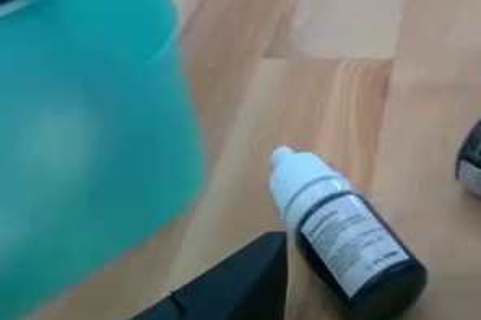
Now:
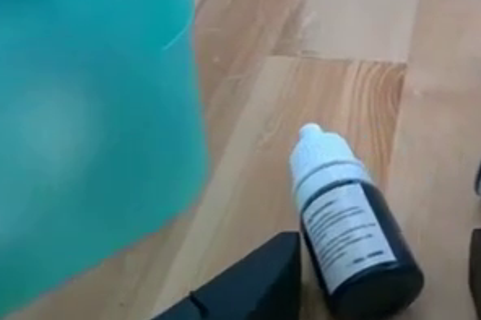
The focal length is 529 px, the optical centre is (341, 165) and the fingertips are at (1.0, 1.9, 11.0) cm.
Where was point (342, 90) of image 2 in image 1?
[331, 88]
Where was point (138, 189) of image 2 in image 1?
[139, 193]
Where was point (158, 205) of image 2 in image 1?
[160, 208]
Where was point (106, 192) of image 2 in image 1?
[108, 198]
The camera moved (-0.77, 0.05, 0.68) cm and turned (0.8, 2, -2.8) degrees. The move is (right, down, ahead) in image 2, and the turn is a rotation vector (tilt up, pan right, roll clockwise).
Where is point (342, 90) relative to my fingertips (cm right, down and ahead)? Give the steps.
In image 1: (331, 88)
Lens distortion: small
Without the rotation = (331, 88) rotated by (-0.8, -2, 2.8) degrees = (316, 95)
Parallax in x = 316 - 342 = -26 px
Pixels from centre = 316 - 341 = -25 px
Depth = (focal length * move right - pixels from centre * move ahead) / parallax = (529 * (-0.77) - (-25) * 0.68) / (-26) = (-407.33 - (-17)) / (-26) = -390.33 / (-26) = 15.0 cm
Right of the camera = (x - centre x) * depth / focal length = (342 - 341) * 15.0 / 529 = 0.0 cm
Down from the camera = (y - centre y) * depth / focal length = (90 - 165) * 15.0 / 529 = -2.1 cm
Offset = (right, down, depth) - fingertips = (0.0, -2.1, 15.0) - (1.0, 1.9, 11.0) = (-1.0, -4.0, 4.0) cm
Between the fingers? no
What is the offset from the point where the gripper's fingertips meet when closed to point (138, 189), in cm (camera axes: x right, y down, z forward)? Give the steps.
In image 1: (139, 193)
Lens distortion: small
Without the rotation = (139, 193) rotated by (-0.8, -2, 2.8) degrees = (116, 190)
Parallax in x = 116 - 138 = -22 px
Pixels from centre = 116 - 341 = -225 px
Depth = (focal length * move right - pixels from centre * move ahead) / parallax = (529 * (-0.77) - (-225) * 0.68) / (-22) = (-407.33 - (-153)) / (-22) = -254.33 / (-22) = 11.6 cm
Right of the camera = (x - centre x) * depth / focal length = (138 - 341) * 11.6 / 529 = -4.5 cm
Down from the camera = (y - centre y) * depth / focal length = (189 - 165) * 11.6 / 529 = 0.5 cm
Offset = (right, down, depth) - fingertips = (-4.5, 0.5, 11.6) - (1.0, 1.9, 11.0) = (-5.5, -1.4, 0.6) cm
Between the fingers? no
